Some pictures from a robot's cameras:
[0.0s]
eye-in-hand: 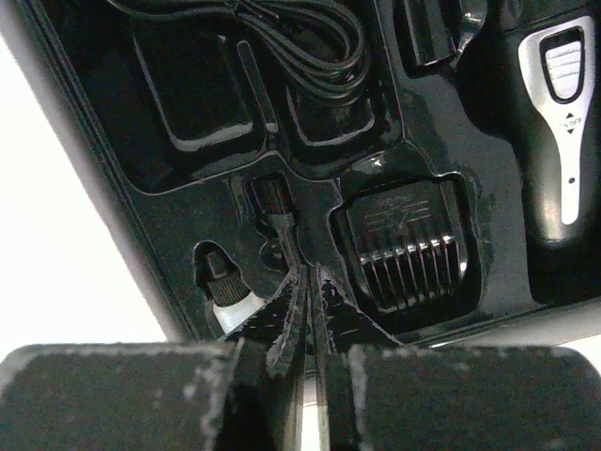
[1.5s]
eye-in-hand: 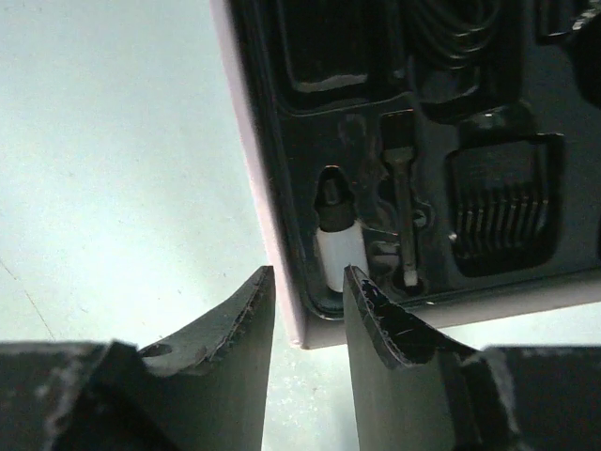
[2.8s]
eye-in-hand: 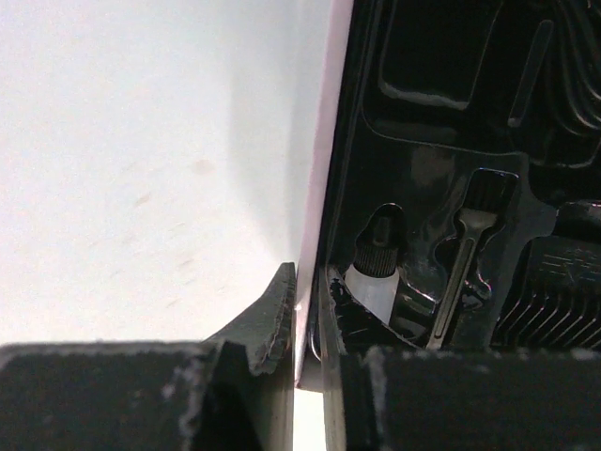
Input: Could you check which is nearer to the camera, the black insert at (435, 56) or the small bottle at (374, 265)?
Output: The black insert
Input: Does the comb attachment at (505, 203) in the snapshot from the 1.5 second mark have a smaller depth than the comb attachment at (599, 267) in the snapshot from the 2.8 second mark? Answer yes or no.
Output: No
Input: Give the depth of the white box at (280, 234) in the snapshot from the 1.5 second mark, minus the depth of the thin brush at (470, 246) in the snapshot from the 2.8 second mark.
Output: 1.6 in
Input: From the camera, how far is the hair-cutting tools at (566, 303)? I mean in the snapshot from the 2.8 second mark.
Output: 5.5 in
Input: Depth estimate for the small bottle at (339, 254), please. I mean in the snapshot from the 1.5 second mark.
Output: 7.3 in
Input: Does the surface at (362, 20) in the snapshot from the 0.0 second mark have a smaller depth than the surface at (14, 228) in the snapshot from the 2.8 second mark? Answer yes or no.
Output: Yes
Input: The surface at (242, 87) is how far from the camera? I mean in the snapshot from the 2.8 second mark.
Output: 7.0 in
